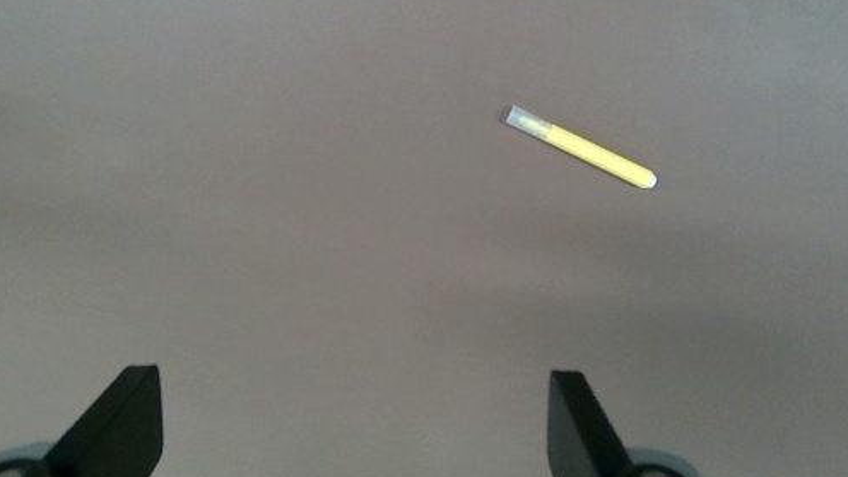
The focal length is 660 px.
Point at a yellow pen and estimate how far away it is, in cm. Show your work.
Location: (522, 120)
Opposite edges: (508, 113), (654, 184)
Size in pixels = √((654 - 508)² + (184 - 113)²) = 162 px
True size ≈ 13.4 cm
Distance from the camera = focal length · true size / size in pixels = 660 · 13.4 / 162 = 54.6 cm
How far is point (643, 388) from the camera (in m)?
0.576
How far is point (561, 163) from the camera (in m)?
0.549
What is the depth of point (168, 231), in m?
0.570
